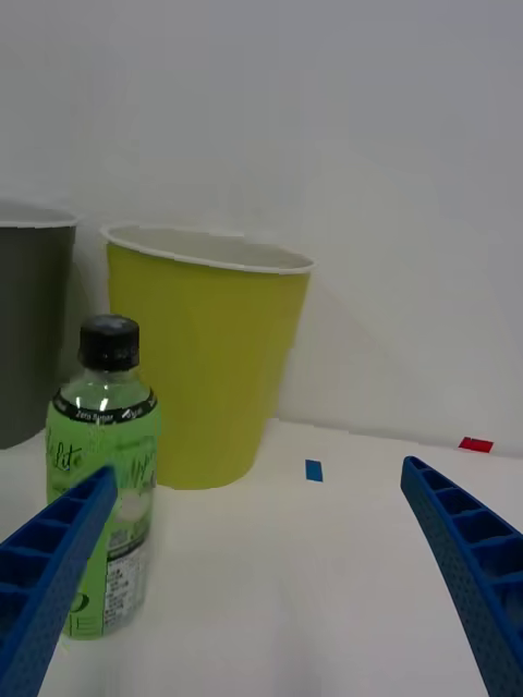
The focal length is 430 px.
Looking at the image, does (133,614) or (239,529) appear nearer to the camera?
(133,614)

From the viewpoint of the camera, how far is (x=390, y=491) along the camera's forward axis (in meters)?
0.48

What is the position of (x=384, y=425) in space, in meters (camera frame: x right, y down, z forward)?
(0.172, 0.105, 0.592)

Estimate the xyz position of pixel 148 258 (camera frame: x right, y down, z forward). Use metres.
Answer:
(-0.084, -0.068, 0.321)

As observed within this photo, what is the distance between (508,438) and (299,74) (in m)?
0.54

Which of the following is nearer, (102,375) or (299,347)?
(102,375)

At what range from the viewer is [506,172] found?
1.525 feet

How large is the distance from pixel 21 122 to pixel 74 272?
0.539 feet

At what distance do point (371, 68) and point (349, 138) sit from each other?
0.221 ft

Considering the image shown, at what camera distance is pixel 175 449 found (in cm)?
39.8

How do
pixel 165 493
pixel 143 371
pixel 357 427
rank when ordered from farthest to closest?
pixel 357 427 > pixel 165 493 > pixel 143 371

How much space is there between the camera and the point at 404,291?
517 millimetres

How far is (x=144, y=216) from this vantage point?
1.590 ft

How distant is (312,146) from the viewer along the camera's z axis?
0.46 m

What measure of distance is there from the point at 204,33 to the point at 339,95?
14.8cm

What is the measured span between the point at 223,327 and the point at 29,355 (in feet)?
0.66

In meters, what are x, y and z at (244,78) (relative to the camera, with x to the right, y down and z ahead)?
(-0.016, -0.277, 0.433)

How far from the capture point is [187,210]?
0.48m

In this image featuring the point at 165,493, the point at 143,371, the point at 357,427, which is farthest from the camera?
the point at 357,427

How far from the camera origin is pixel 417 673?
0.29 metres

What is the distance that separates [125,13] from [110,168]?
145 mm

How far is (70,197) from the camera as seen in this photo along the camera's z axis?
0.48 metres

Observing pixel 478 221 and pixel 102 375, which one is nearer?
pixel 102 375
